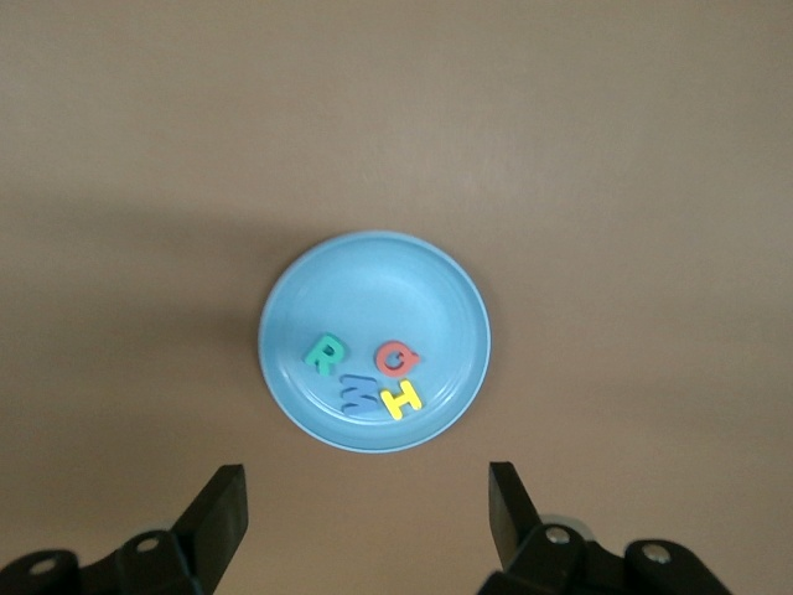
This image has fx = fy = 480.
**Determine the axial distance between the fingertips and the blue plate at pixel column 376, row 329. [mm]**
roughly 269 mm

